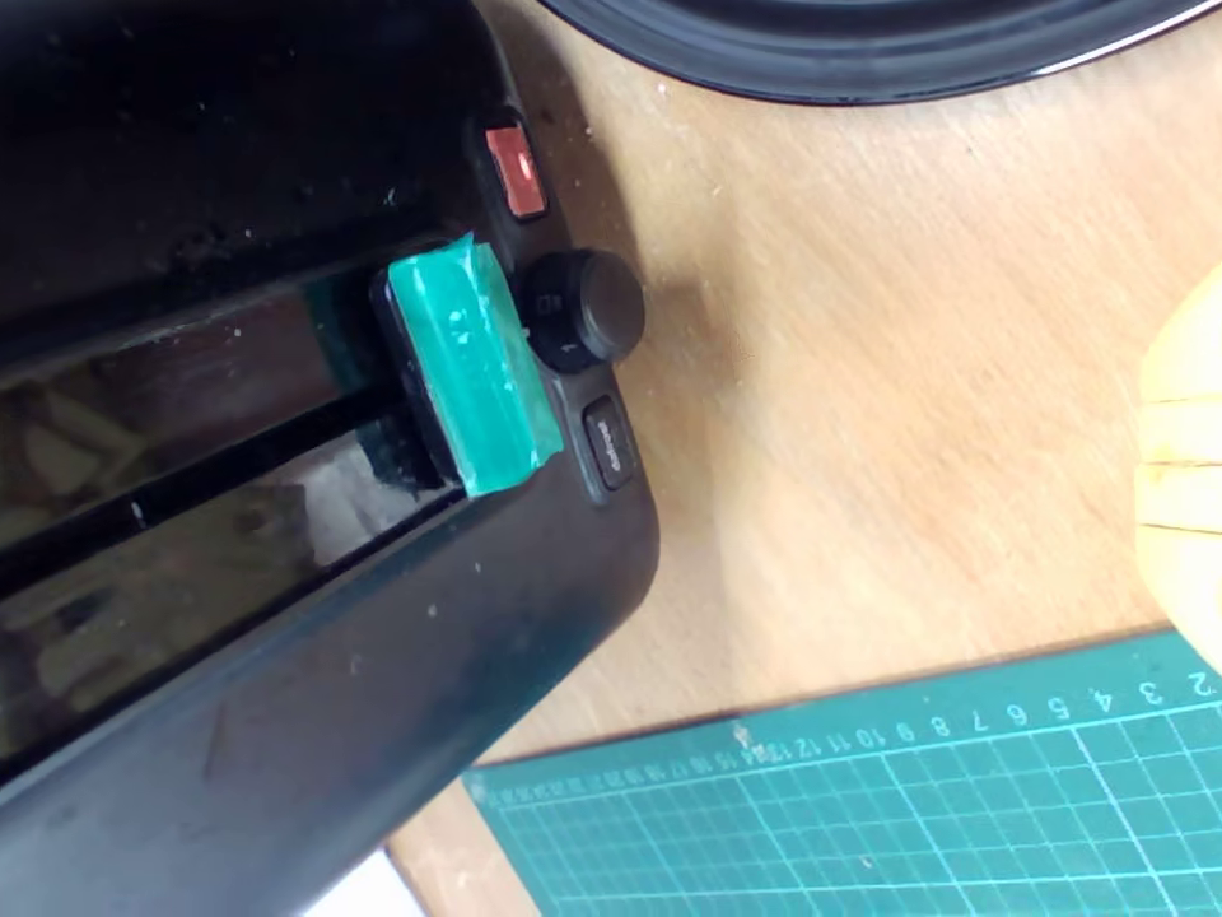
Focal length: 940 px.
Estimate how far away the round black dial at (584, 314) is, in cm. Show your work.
Physical span ≈ 3.5 cm
Edge pixels: (567, 251), (599, 366)
Span in the image = sqrt((599 - 567)^2 + (366 - 251)^2) = 119 px
Distance = focal length * physical span / span in the image = 940 * 3.5 / 119 = 27.6 cm
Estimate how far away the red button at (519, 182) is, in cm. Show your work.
Physical span ≈ 2.7 cm
Edge pixels: (501, 126), (531, 216)
Span in the image = sqrt((531 - 501)^2 + (216 - 126)^2) = 95 px
Distance = focal length * physical span / span in the image = 940 * 2.7 / 95 = 26.7 cm
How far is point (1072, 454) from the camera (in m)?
0.277
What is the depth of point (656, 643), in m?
0.409
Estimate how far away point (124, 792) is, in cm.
18.6
